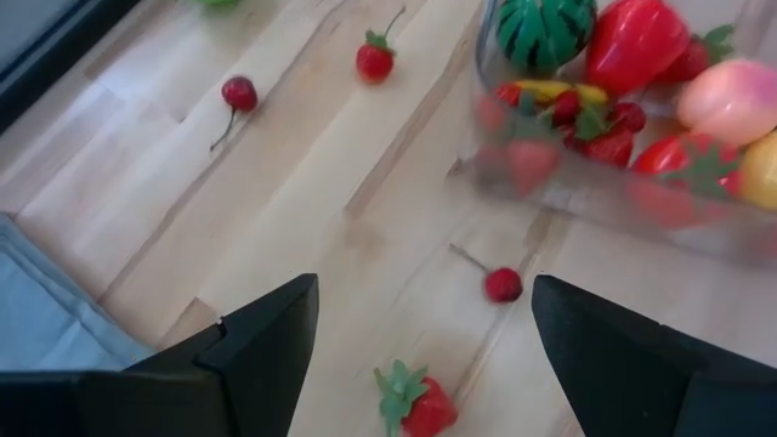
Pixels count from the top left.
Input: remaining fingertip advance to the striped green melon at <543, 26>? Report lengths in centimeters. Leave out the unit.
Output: 16.8
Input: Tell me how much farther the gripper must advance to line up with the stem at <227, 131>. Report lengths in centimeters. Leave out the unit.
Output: 18.1
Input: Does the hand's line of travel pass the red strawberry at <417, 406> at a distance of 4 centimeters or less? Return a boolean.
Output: False
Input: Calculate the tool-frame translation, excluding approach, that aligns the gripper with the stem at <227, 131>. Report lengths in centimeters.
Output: left: 12.5 / up: 2.2
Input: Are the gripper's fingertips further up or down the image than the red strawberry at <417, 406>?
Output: Up
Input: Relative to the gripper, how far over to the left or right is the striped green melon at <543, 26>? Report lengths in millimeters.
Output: right: 81
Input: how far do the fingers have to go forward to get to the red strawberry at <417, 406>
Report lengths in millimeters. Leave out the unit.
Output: 66
